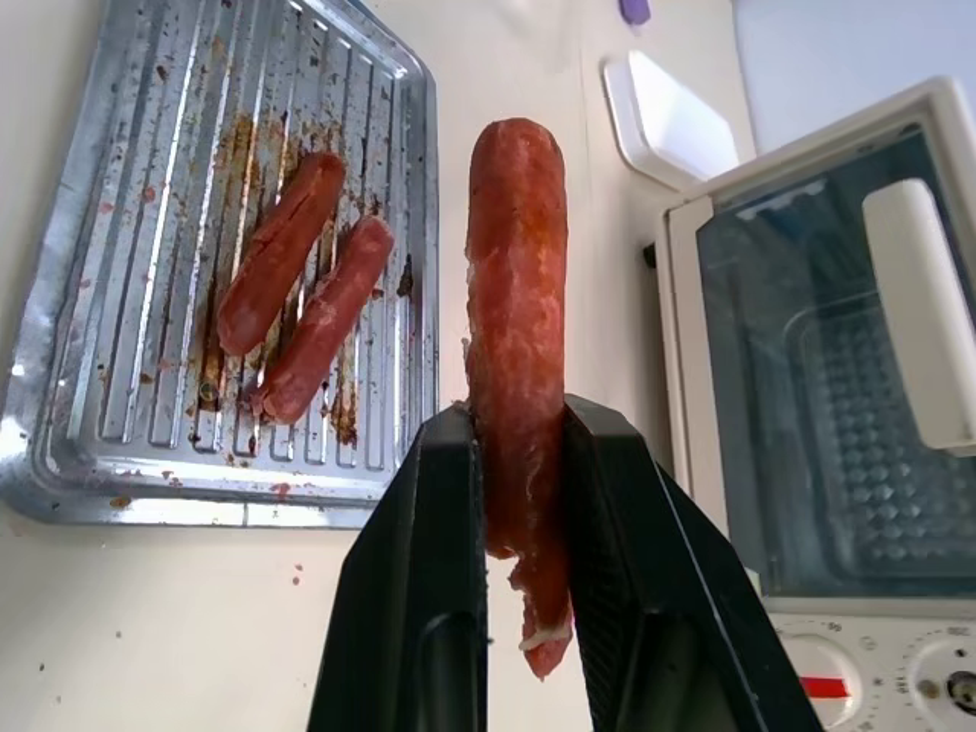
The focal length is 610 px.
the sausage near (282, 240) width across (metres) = 0.02
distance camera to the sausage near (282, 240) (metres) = 0.20
